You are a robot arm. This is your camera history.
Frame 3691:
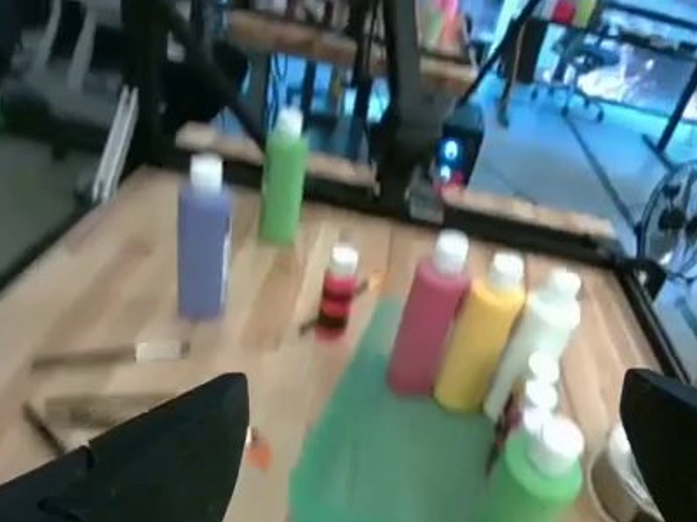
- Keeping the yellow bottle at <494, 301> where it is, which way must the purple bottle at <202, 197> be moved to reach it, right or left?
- right
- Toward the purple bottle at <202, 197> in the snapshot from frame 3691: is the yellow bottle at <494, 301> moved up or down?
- up
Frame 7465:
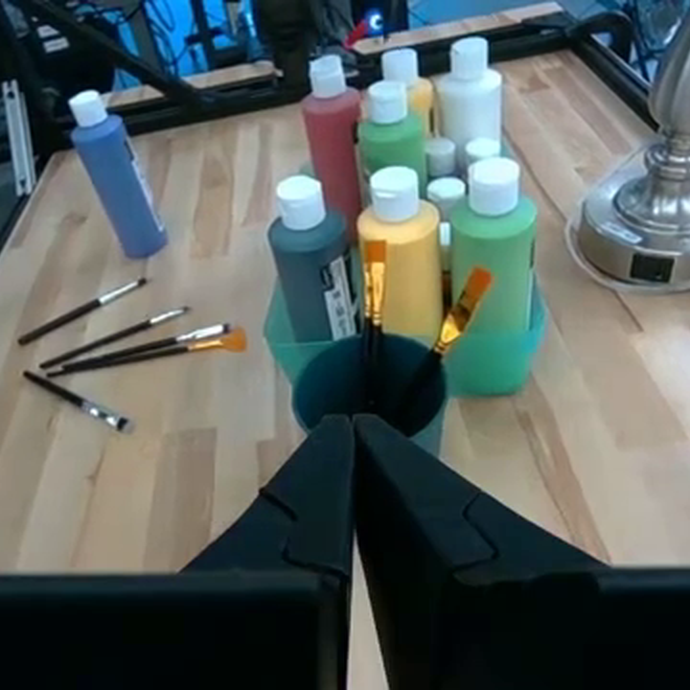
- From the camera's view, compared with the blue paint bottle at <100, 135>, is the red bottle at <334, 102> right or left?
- right
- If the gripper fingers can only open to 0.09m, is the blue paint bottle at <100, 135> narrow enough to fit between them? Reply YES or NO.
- YES
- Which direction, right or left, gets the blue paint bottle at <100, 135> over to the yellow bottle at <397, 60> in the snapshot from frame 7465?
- right
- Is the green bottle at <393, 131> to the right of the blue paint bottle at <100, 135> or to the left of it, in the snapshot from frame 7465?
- right
